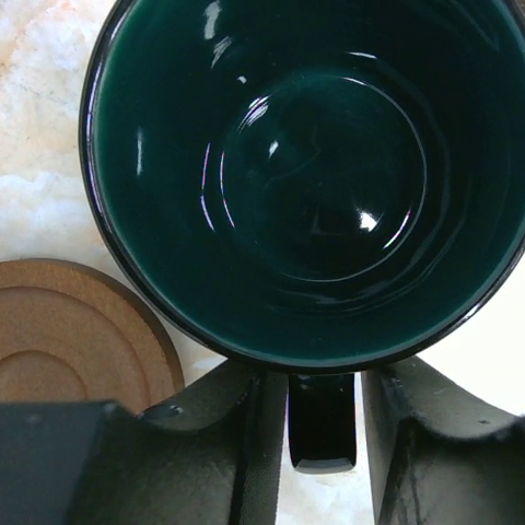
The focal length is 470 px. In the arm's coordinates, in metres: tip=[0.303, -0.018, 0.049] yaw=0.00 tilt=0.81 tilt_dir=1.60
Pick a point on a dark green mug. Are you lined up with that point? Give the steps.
Dark green mug: pixel (318, 175)
Going straight down, the gripper lands at: (325, 323)
Error right in the picture ≈ -0.002 m
Error up in the picture ≈ 0.045 m
Picture right, in the arm's axes = (cos(yaw), sin(yaw)) = (cos(0.00), sin(0.00)) = (1.000, 0.000)
Picture up, in the arm's axes = (-sin(yaw), cos(yaw)) = (0.000, 1.000)
Move = error right * picture right + error up * picture up = -0.002 * (1.000, 0.000) + 0.045 * (0.000, 1.000) = (-0.002, 0.045) m
Target = tip + move = (0.303, -0.018) + (-0.002, 0.045) = (0.301, 0.027) m
Length of the move = sqrt((-0.002)^2 + 0.045^2) = 0.045 m
Lined up (within 0.02 m)? 0.045 >= 0.02, so no
